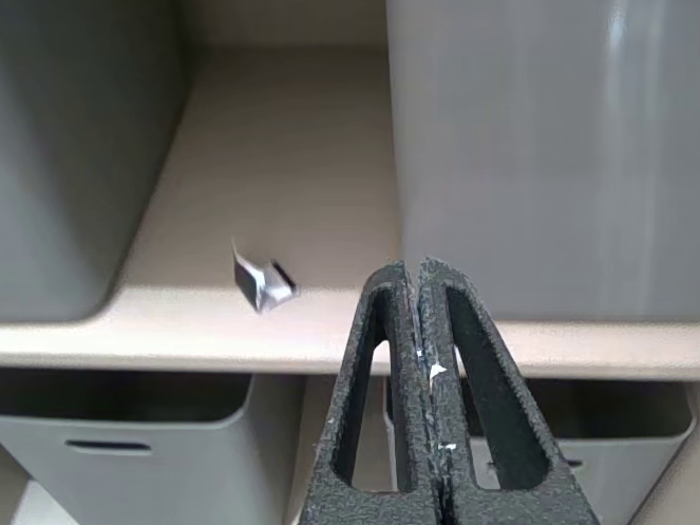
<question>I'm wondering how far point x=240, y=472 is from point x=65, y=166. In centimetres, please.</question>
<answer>32.7 centimetres</answer>
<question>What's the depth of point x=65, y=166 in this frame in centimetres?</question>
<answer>44.5 centimetres</answer>
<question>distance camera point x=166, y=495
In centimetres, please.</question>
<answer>67.5 centimetres</answer>
